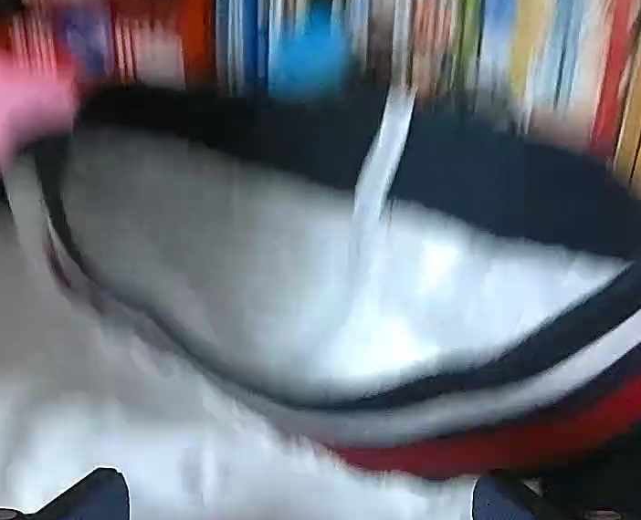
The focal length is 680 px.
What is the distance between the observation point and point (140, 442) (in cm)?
25.5

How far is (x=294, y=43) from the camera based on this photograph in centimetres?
54.0

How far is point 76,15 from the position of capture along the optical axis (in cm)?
66.5

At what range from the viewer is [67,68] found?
2.314 feet

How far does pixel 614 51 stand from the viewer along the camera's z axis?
44.8 centimetres

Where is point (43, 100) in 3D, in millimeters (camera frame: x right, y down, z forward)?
(-280, -167, 649)

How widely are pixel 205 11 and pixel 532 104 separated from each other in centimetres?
28.8

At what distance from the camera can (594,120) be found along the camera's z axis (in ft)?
1.572

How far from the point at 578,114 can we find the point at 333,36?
19.9 cm

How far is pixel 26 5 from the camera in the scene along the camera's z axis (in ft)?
2.297

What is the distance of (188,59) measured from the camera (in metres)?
0.607

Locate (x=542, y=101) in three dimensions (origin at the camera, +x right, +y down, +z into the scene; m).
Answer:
(0.173, -0.126, 0.508)

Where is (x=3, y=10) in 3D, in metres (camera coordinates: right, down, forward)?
(-0.376, -0.307, 0.725)

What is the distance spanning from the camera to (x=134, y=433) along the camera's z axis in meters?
0.258
